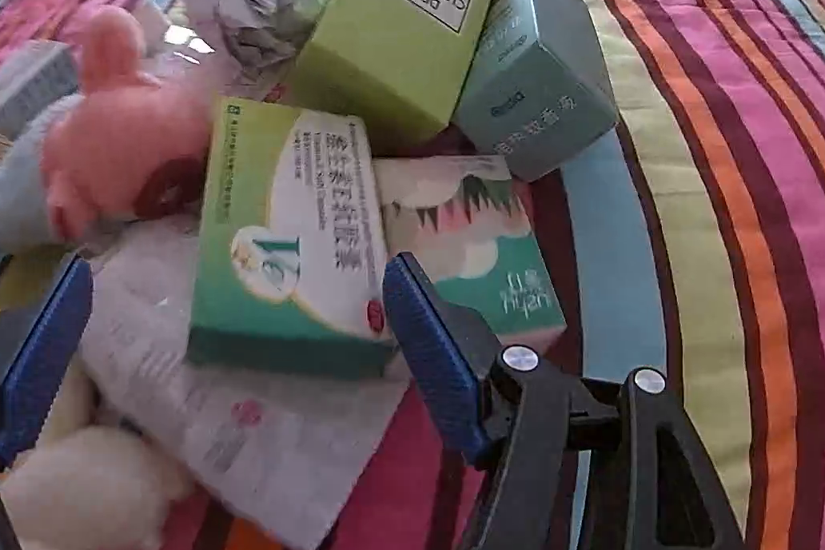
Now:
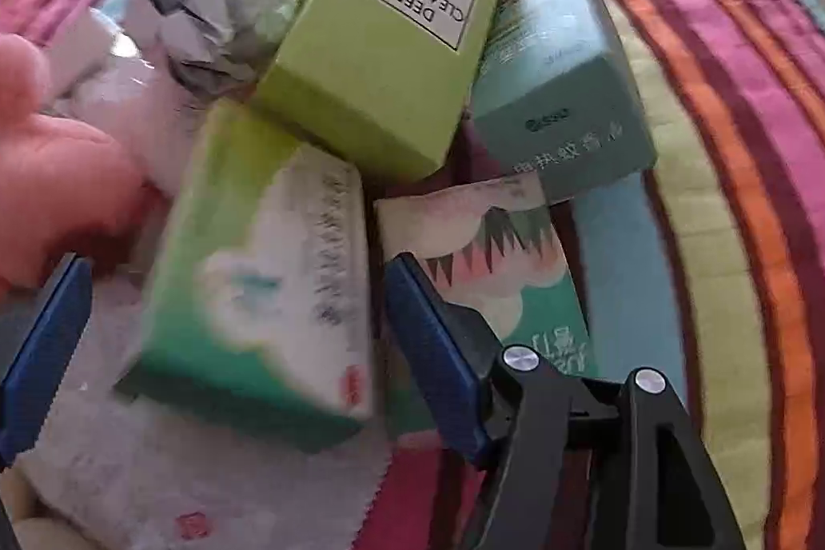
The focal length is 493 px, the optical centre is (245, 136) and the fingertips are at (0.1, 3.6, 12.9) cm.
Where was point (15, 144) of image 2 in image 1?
[109, 93]
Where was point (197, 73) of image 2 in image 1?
[247, 49]
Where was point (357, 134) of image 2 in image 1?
[379, 98]
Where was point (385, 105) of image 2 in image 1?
[400, 76]
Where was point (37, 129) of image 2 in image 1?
[131, 81]
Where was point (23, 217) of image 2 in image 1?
[116, 153]
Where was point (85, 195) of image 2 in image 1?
[167, 138]
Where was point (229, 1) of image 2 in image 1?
out of view
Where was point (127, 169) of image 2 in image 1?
[198, 121]
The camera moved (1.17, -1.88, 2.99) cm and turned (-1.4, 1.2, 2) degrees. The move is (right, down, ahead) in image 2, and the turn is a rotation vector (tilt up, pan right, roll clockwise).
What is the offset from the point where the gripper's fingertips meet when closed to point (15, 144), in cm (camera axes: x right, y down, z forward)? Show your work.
Same point in image 1: (109, 93)
Lens distortion: too large to triangulate
Estimated depth ≈ 13.7 cm
Right of the camera ≈ -6.9 cm
Down from the camera ≈ 0.2 cm
Offset = (right, down, depth) - fingertips = (-6.9, 0.2, 13.7) - (0.1, 3.6, 12.9) = (-7.0, -3.4, 0.8) cm
If I closed now, would that point be between the fingertips? no
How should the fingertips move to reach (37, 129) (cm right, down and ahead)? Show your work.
Same point in image 1: (131, 81)
Lens distortion: too large to triangulate
Estimated depth ≈ 14.0 cm
Right of the camera ≈ -6.3 cm
Down from the camera ≈ -0.2 cm
Offset = (right, down, depth) - fingertips = (-6.3, -0.2, 14.0) - (0.1, 3.6, 12.9) = (-6.4, -3.8, 1.1) cm
If I closed now, would that point be between the fingertips? no
